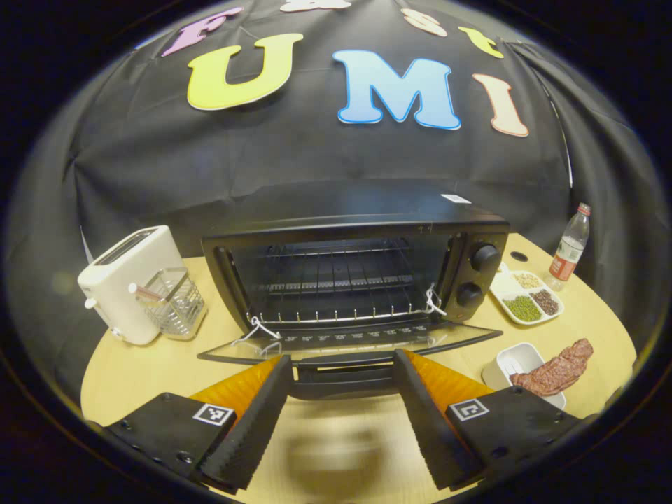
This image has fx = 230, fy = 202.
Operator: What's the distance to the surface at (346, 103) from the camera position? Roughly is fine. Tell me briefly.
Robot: It's roughly 44 cm from the lens.
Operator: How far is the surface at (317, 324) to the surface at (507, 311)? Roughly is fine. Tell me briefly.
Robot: I get 34 cm.
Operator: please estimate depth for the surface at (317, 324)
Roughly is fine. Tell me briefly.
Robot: Estimated at 31 cm.
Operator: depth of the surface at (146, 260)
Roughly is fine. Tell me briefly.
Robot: The depth is 29 cm.
